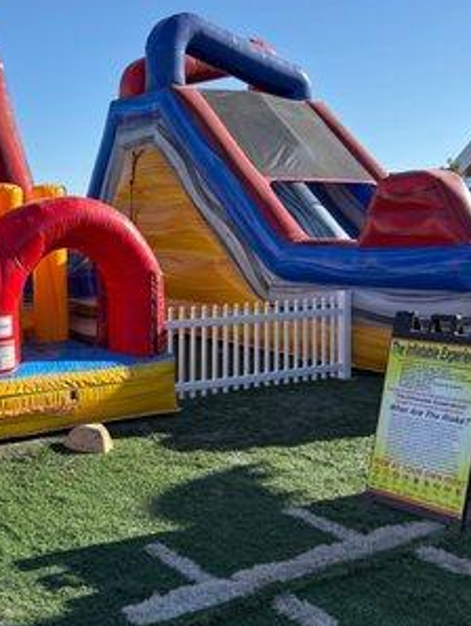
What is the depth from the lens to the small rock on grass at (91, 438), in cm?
491.8
